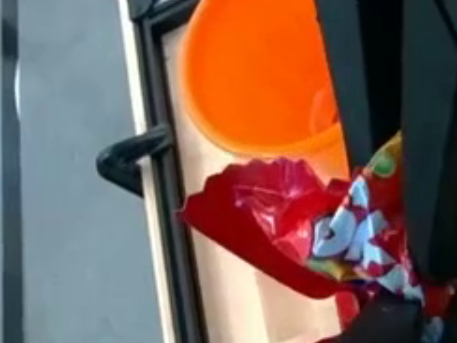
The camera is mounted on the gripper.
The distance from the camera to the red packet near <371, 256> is 9 cm.
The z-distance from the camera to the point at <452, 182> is 8 cm.
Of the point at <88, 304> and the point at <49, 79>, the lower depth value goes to the point at <88, 304>.
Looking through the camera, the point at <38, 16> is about 231 cm away.
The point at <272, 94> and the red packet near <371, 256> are 42 cm apart.
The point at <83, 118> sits 200 cm from the camera.
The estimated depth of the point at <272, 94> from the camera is 50 cm.
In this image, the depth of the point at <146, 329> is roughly 161 cm.
